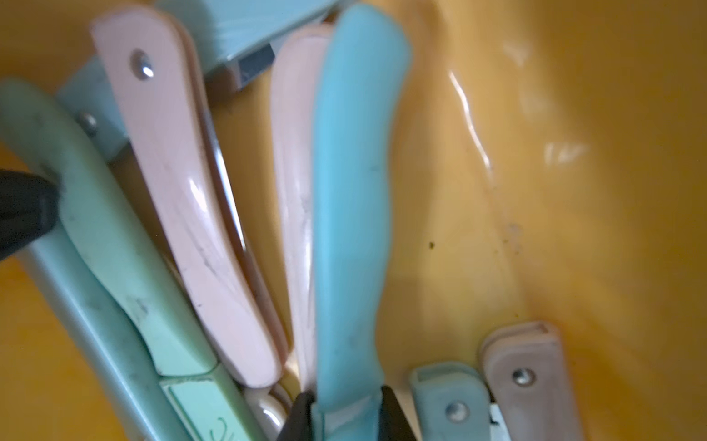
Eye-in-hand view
Prompt: Is pixel column 219, row 170 less than 45 mm from the camera?
Response: no

Prompt: Estimate depth: the blue fruit knife at column 354, row 202.
Response: 74 mm or so.

Prompt: Estimate depth: the pink knife at column 186, row 194.
Response: Looks like 77 mm.

